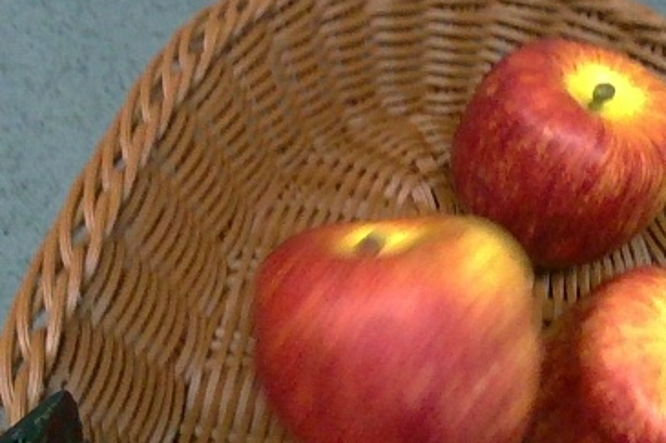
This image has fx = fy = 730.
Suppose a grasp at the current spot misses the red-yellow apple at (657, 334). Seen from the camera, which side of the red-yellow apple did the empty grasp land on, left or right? Left
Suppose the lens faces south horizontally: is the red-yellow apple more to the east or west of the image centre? West
